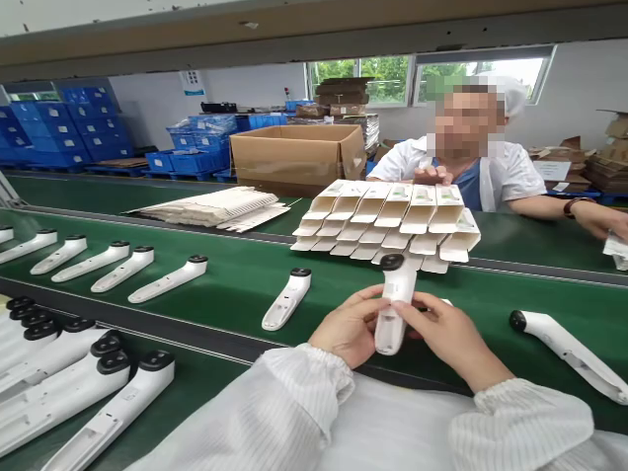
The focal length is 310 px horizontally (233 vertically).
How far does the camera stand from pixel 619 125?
2.658m

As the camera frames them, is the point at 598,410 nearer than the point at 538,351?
Yes

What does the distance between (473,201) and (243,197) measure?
0.704 m

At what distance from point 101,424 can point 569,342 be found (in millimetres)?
529

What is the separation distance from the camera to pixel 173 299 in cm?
53.2

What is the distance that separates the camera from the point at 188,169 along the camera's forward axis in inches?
159.19

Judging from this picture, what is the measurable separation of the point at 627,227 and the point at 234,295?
2.555 feet

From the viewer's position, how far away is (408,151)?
955mm

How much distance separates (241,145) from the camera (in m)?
1.080

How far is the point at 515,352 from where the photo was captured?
40.1cm

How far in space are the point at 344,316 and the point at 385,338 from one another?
6.7cm

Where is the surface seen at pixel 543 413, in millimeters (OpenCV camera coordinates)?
(175, 179, 228)

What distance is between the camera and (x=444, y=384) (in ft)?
1.117

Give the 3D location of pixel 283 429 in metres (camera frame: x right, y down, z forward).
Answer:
(-0.023, 0.199, 0.244)

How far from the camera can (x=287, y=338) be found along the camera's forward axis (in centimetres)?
44.1

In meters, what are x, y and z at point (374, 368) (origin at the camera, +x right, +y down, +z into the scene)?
(0.073, 0.211, 0.371)

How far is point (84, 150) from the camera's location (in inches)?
188.44

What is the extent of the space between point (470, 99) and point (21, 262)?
118.2 centimetres

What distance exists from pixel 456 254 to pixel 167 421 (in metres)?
0.499
